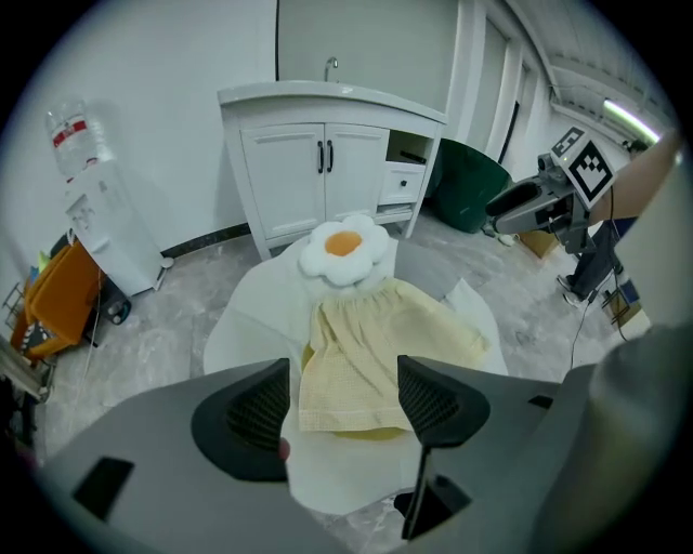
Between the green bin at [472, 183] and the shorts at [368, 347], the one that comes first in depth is the shorts.
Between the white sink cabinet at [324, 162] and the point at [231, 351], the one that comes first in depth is the point at [231, 351].
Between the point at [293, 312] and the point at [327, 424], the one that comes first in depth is the point at [327, 424].
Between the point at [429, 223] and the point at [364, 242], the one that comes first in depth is the point at [364, 242].
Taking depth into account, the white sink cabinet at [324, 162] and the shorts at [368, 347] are 0.65 metres apart.
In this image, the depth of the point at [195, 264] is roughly 0.85 metres.
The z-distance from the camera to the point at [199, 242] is 0.91 metres.
